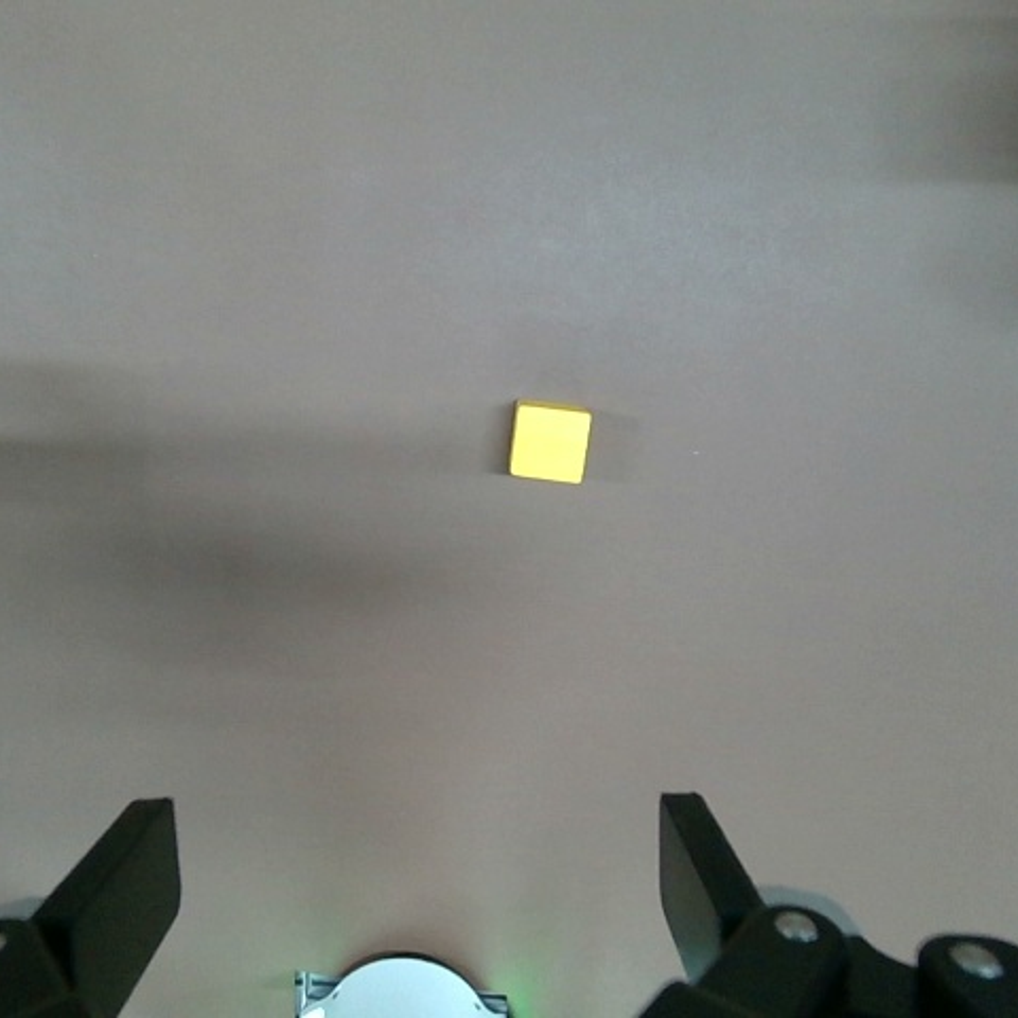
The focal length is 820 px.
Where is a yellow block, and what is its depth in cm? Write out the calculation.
Location: (550, 433)
Endpoints: (545, 480), (554, 404)
Apparent size = sqrt((554 - 545)**2 + (480 - 404)**2) = 77 px
True size ~ 5.2 cm
Depth = focal length * true size / apparent size = 820 * 5.2 / 77 = 55.4 cm
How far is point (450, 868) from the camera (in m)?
0.688
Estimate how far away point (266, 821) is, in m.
0.684
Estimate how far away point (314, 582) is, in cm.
63.5
